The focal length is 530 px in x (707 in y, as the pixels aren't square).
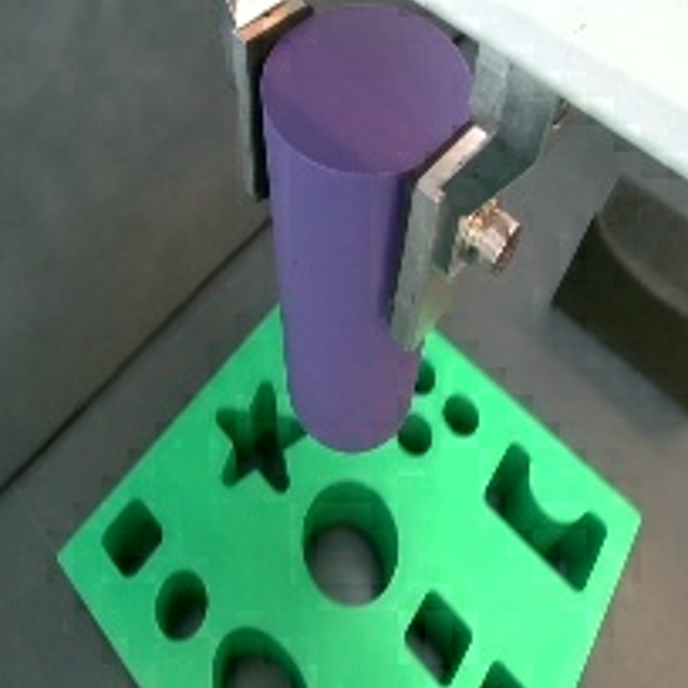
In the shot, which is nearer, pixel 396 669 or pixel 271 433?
pixel 396 669

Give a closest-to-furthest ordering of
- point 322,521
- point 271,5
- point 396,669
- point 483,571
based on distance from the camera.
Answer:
point 271,5
point 396,669
point 483,571
point 322,521

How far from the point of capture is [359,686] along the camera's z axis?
0.256 meters

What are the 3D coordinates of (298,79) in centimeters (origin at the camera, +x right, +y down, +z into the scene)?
(-1.1, -4.9, 12.9)

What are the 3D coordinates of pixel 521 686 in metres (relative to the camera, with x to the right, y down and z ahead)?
(0.087, 0.127, 0.266)

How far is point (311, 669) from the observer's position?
257 millimetres

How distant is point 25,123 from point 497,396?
0.328 meters

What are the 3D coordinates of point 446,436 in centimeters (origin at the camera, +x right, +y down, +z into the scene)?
(6.1, 4.1, 32.0)

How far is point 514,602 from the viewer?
281mm

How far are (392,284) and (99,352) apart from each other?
28.8 cm

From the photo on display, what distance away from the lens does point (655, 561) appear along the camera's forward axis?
353 mm

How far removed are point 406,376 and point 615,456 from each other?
27.3 centimetres

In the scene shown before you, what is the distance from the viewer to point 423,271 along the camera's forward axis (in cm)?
12.7

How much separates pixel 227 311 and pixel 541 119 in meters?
0.334

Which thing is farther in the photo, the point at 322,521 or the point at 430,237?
the point at 322,521

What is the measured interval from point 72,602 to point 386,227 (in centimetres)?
28.3

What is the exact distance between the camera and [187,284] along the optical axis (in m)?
0.400

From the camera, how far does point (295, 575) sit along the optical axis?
0.905 feet

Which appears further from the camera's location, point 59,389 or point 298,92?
point 59,389

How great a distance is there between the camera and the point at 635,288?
1.262 ft

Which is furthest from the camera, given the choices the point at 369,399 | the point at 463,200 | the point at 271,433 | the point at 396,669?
the point at 271,433

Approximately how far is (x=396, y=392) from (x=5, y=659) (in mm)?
268

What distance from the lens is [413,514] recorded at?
297mm
